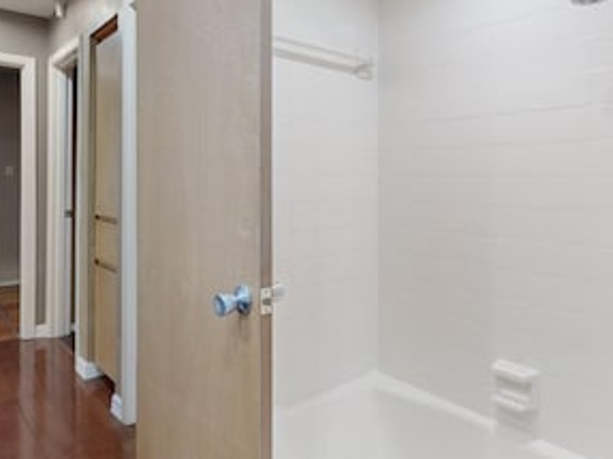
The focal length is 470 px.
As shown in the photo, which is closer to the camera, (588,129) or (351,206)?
(588,129)

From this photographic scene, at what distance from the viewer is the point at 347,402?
2032mm

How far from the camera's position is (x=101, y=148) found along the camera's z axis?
8.38 feet

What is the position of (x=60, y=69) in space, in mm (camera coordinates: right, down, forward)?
(-1775, -1149, 3064)

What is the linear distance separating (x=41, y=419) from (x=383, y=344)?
1.72 metres

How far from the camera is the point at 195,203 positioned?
45.2 inches

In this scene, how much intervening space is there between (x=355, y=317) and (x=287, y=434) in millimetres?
598

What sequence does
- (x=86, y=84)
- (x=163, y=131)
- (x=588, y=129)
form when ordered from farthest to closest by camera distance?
(x=86, y=84)
(x=588, y=129)
(x=163, y=131)

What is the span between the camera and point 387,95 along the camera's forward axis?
2156mm

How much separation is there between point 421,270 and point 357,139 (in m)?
0.61

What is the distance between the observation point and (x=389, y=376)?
2210mm

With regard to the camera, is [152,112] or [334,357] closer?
[152,112]

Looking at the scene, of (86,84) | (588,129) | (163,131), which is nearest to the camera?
(163,131)

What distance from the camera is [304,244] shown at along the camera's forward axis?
1.91 m

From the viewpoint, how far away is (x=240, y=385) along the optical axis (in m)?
1.07

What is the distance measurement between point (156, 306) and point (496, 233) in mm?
1283

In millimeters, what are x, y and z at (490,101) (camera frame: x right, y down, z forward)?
(645, -483, 1890)

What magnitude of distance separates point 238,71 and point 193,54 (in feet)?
0.60

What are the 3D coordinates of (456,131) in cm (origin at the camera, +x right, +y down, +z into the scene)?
(55, -39, 198)

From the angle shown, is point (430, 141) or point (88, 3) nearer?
point (430, 141)

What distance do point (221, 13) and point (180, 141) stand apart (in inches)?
12.8

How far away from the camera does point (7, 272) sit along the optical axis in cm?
464

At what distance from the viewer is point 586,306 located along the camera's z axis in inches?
68.2
